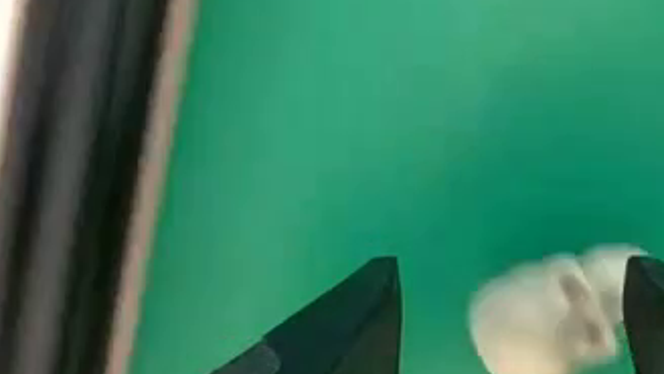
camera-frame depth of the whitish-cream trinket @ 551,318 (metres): 0.11
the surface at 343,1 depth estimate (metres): 0.13
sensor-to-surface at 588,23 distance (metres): 0.11
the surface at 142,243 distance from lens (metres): 0.14
